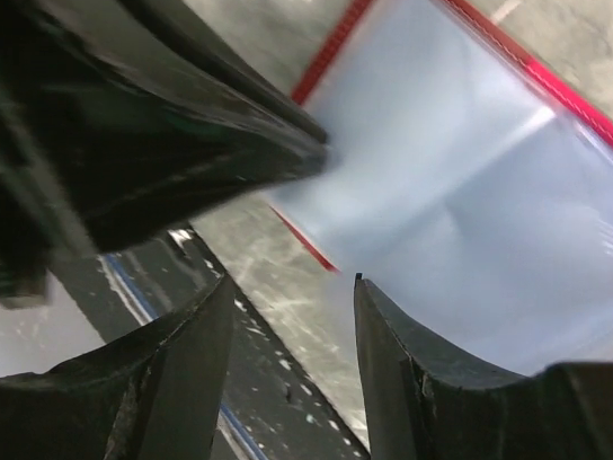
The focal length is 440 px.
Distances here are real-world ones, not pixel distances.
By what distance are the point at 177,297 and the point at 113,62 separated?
0.181 m

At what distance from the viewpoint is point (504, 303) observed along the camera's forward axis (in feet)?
0.528

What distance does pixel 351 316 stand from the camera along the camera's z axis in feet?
0.639

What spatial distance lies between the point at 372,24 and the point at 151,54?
90 mm

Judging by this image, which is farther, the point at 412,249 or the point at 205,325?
the point at 412,249

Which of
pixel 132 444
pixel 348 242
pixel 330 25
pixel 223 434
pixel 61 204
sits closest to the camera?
pixel 132 444

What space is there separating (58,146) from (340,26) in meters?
0.106

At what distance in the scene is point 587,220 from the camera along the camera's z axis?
0.140 m

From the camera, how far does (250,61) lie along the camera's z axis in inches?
7.02

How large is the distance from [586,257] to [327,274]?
9.7 cm

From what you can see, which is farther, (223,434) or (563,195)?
(223,434)

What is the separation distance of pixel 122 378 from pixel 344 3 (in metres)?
0.140

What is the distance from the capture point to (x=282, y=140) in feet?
0.432

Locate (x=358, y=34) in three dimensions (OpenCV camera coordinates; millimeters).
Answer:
(18, -69, 155)

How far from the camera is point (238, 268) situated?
21.7cm

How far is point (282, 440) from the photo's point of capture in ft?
0.789

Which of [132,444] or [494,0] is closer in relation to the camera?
[132,444]

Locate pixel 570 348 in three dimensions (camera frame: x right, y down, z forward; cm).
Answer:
(9.4, 4.2, 15.5)

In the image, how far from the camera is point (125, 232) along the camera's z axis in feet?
0.421

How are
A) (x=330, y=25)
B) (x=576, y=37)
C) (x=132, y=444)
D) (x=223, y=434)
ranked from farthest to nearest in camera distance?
(x=223, y=434) → (x=330, y=25) → (x=576, y=37) → (x=132, y=444)

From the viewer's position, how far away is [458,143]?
151mm

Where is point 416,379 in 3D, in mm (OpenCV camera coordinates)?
(17, 23, 68)
